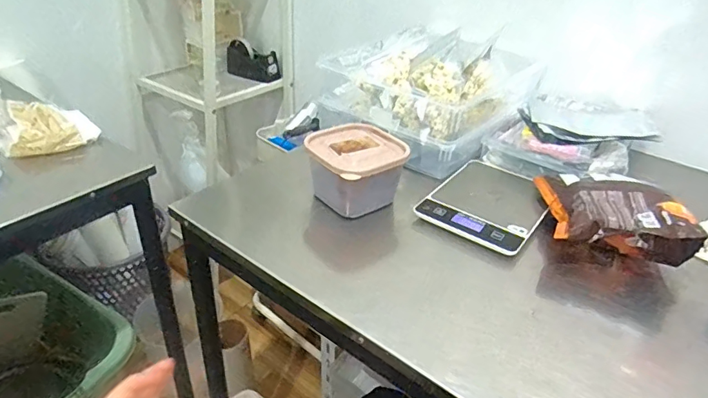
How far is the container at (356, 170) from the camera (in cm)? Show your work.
Endpoints: (306, 150), (410, 150)
True span ≈ 14.7 cm
Span in the image = 410 - 306 = 104 px
Focal length ≈ 480 px
Distance from the camera = focal length * true span / span in the image = 480 * 14.7 / 104 = 67.8 cm
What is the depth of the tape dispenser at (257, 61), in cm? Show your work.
Endpoints: (226, 54), (280, 71)
True span ≈ 15.9 cm
Span in the image = sqrt((280 - 226)^2 + (71 - 54)^2) = 57 px
Distance from the camera = focal length * true span / span in the image = 480 * 15.9 / 57 = 133.9 cm
